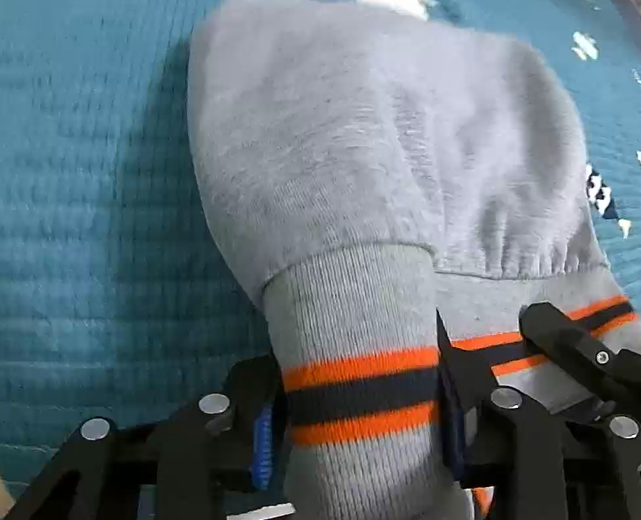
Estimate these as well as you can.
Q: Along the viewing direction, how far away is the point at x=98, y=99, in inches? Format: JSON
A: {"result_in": 7.2}
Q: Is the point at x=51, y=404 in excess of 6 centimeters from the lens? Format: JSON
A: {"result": true}
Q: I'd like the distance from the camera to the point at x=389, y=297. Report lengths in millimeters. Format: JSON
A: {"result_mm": 94}
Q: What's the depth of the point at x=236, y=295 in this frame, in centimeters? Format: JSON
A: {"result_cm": 18.7}
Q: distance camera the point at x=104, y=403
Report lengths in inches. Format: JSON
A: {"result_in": 5.8}
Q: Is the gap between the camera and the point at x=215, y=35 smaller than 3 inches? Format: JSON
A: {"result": false}
